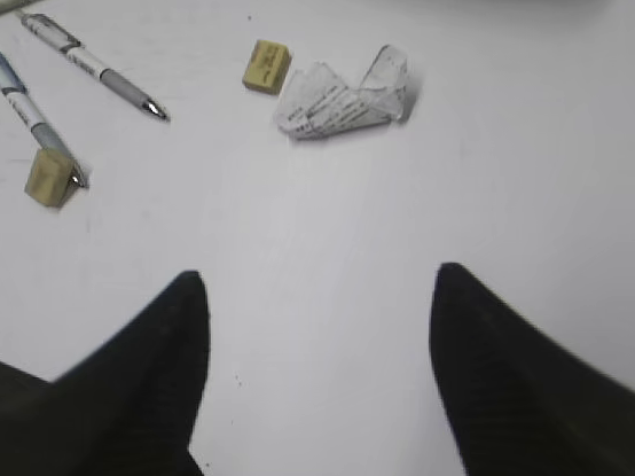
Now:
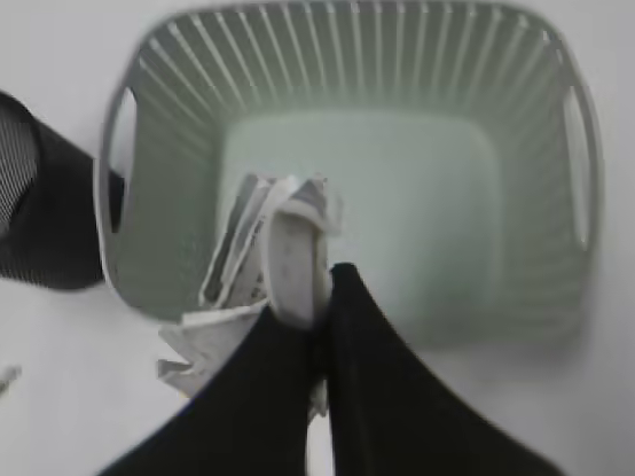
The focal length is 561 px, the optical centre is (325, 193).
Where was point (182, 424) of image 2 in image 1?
on the gripper
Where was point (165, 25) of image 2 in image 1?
out of view
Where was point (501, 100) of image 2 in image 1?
out of view
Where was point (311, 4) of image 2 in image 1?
out of view
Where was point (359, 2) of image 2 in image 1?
out of view
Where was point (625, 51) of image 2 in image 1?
out of view
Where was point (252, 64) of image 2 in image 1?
out of view
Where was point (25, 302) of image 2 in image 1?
out of view
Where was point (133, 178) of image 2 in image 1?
out of view
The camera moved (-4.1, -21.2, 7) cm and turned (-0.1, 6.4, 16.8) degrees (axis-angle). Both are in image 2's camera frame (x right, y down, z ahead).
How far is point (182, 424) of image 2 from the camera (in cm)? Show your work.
In image 1: it moves with the camera, so can't triangulate
Estimated depth ≈ 6.7 cm
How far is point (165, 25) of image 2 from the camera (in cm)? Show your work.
In image 1: out of view, so can't triangulate
Estimated depth ≈ 26.6 cm
